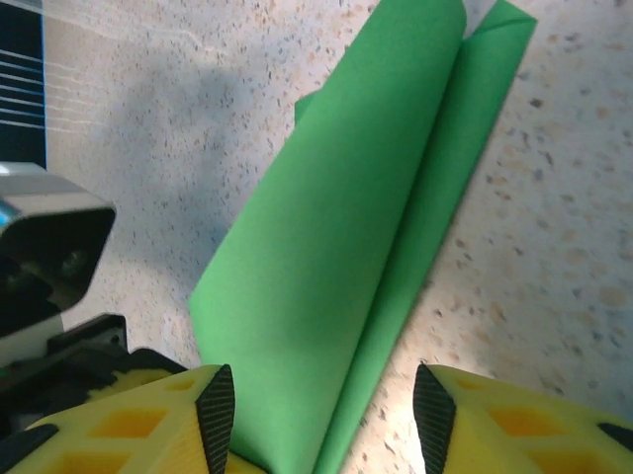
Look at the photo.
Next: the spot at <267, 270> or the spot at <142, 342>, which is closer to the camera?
the spot at <267, 270>

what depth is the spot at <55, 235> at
11.6cm

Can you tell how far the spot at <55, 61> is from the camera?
51.7cm

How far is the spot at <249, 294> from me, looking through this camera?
10.9cm

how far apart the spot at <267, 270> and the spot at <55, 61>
58.9cm

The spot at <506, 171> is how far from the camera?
9.4cm

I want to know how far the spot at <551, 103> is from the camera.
8.6cm

